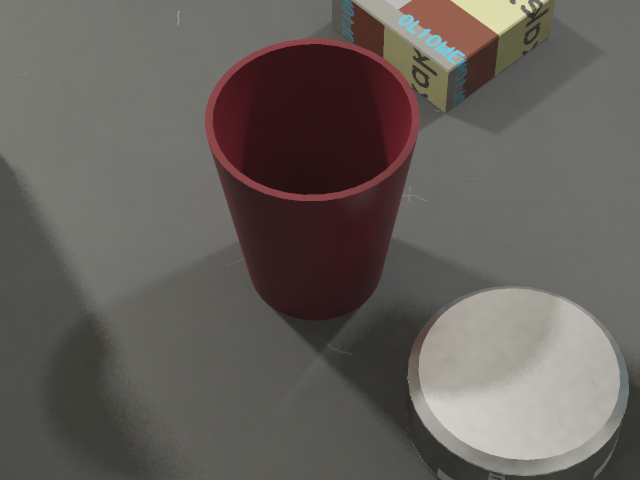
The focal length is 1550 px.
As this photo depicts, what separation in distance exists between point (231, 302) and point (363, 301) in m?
0.06

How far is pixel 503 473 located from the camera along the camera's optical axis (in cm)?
57.3

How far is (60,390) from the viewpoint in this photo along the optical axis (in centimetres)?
63.2

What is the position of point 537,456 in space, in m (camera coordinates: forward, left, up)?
(0.572, -0.080, -0.080)

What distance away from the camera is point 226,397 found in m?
0.63

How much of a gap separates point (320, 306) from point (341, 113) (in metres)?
0.08

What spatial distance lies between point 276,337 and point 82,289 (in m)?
0.09

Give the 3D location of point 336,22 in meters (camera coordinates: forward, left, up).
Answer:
(0.746, -0.008, 0.105)

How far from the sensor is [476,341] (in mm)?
602

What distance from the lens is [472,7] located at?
28.32 inches

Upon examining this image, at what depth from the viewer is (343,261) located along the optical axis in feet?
2.00

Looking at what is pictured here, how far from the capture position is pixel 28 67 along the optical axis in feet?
2.42

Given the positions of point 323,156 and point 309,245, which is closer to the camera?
point 309,245

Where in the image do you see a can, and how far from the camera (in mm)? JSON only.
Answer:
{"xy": [515, 388], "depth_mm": 589}

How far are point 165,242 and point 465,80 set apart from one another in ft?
0.52

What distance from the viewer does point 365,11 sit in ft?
2.36

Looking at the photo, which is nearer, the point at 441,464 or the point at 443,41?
the point at 441,464

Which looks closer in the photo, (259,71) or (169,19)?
(259,71)
